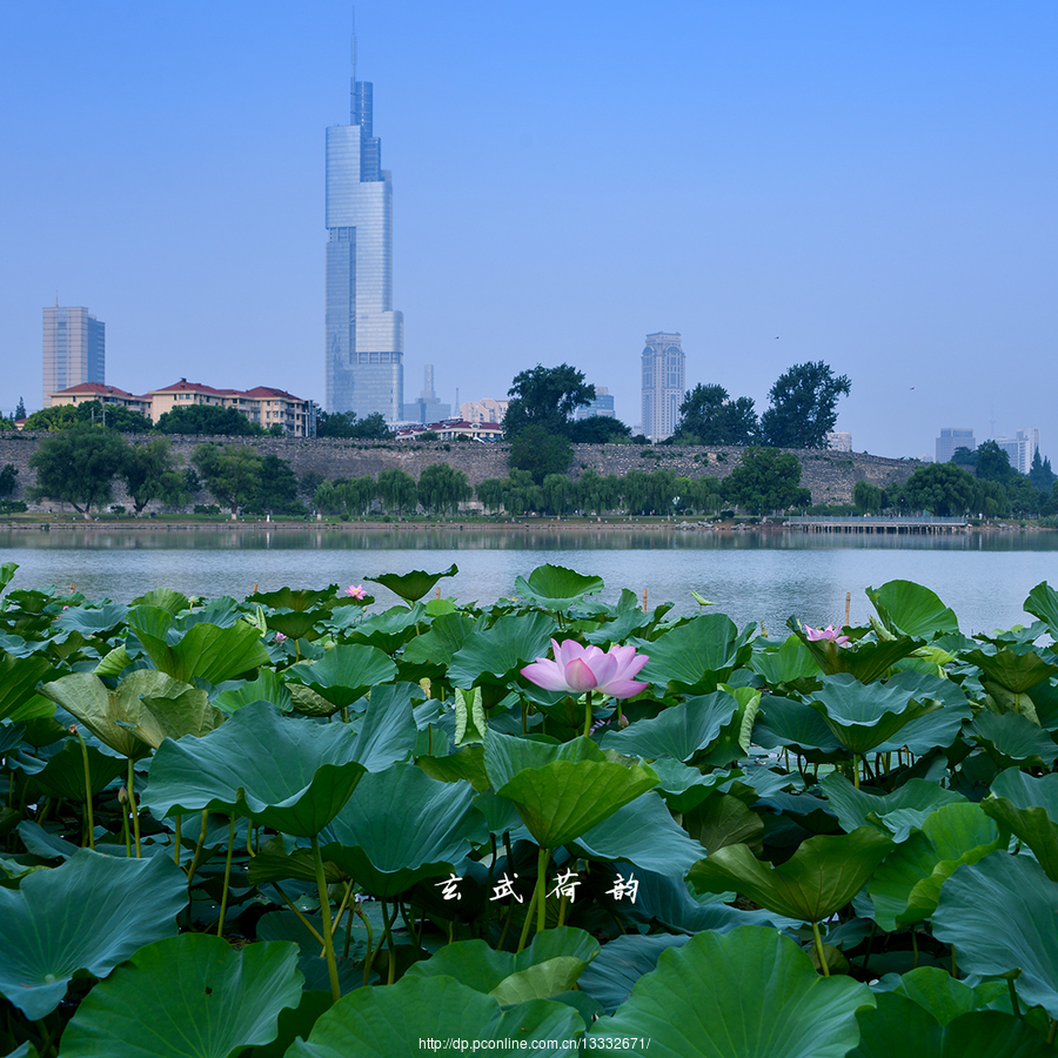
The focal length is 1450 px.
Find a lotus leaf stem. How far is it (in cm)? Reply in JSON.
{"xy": [326, 919], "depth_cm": 253.6}
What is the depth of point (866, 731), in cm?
344.9
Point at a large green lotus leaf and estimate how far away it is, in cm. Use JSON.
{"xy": [259, 770], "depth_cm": 279.2}
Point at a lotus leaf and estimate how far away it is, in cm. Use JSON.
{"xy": [798, 876], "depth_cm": 255.1}
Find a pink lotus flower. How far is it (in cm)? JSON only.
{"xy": [589, 670], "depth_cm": 325.5}
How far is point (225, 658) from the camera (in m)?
3.910
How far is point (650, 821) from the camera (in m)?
2.774
